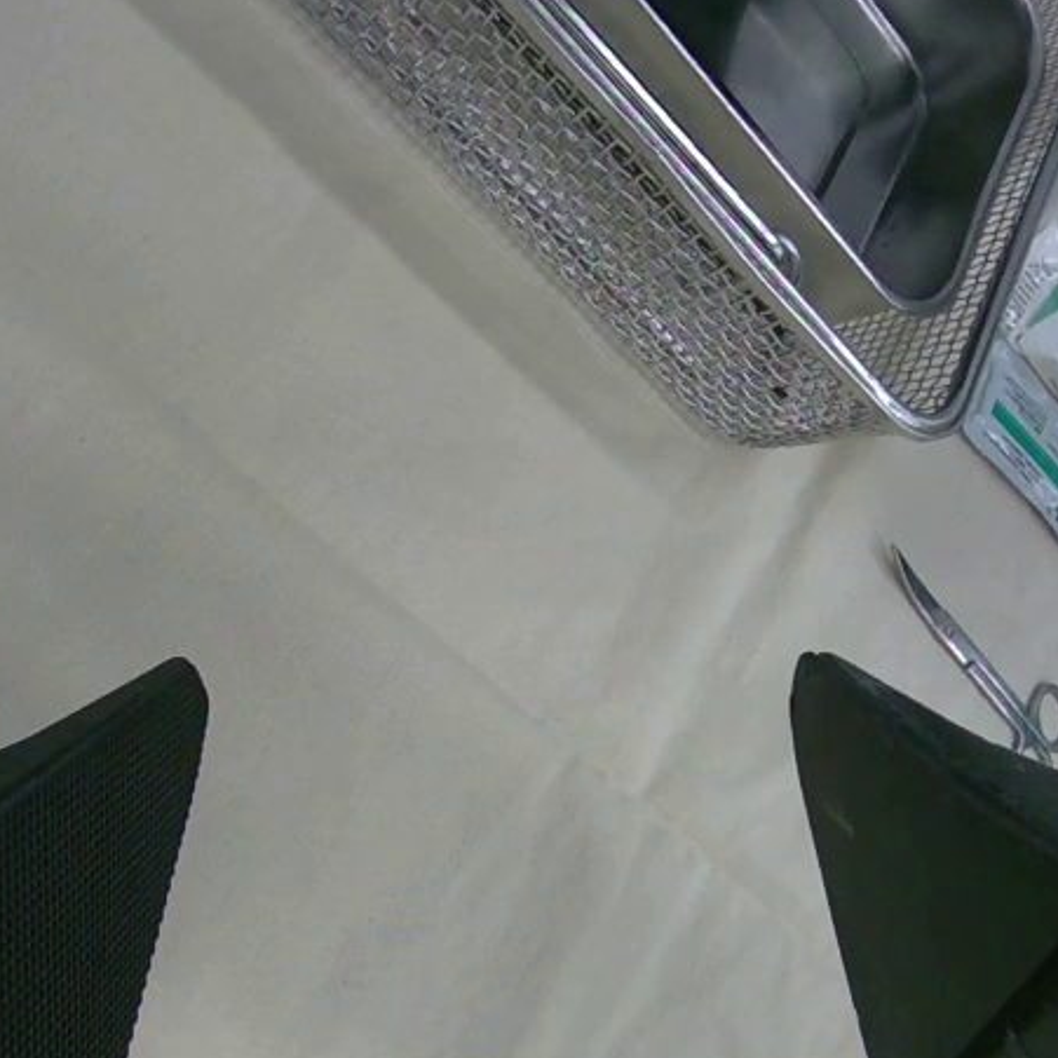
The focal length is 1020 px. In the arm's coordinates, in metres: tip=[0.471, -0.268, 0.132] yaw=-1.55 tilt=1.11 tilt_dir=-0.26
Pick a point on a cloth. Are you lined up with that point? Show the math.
Cloth: pixel (36, 374)
Where the gripper would land if it went straight down: (279, 696)
Gap right in the image ≈ -0.059 m
Gap up in the image ≈ 0.069 m
Image right, in the arm's axes = (cos(yaw), sin(yaw)) = (cos(-1.55), sin(-1.55)) = (0.021, -1.000)
Image up, in the arm's axes = (-sin(yaw), cos(yaw)) = (1.000, 0.021)
Move = gap right × image right + gap up × image up = -0.059 × (0.021, -1.000) + 0.069 × (1.000, 0.021) = (0.068, 0.060) m
Goal = tip + move = (0.471, -0.268) + (0.068, 0.060) = (0.539, -0.208) m
Distance to move = √(0.068² + 0.060²) = 0.091 m
Lined up (within 0.02 m)? 0.091 ≥ 0.02, so no
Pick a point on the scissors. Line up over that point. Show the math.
Scissors: pixel (946, 629)
Where the gripper would land if it went straight down: (279, 696)
Gap right in the image ≈ 0.256 m
Gap up in the image ≈ 0.029 m
Image right, in the arm's axes = (cos(yaw), sin(yaw)) = (cos(-1.55), sin(-1.55)) = (0.021, -1.000)
Image up, in the arm's axes = (-sin(yaw), cos(yaw)) = (1.000, 0.021)
Move = gap right × image right + gap up × image up = 0.256 × (0.021, -1.000) + 0.029 × (1.000, 0.021) = (0.034, -0.255) m
Goal = tip + move = (0.471, -0.268) + (0.034, -0.255) = (0.505, -0.523) m
Distance to move = √(0.034² + (-0.255)²) = 0.257 m
Already lined up (within 0.02 m)? 0.257 ≥ 0.02, so no
